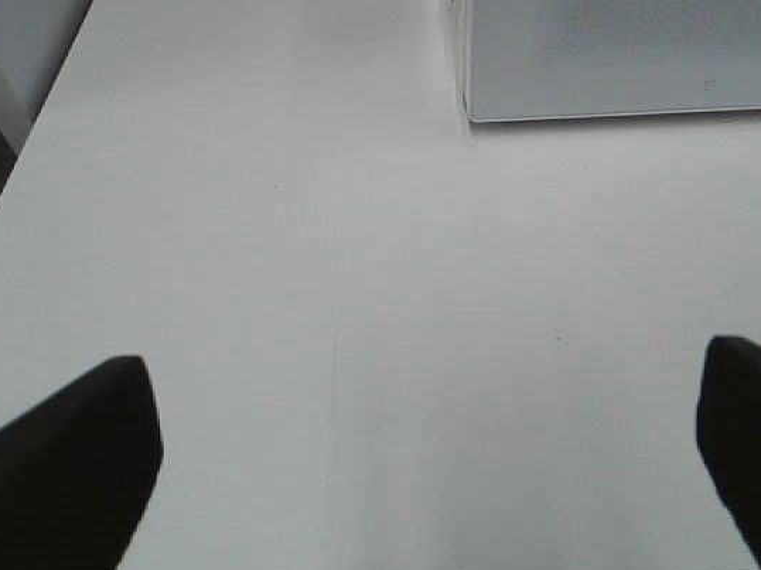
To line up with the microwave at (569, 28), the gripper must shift right.
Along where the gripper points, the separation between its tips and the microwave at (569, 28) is 384 mm.
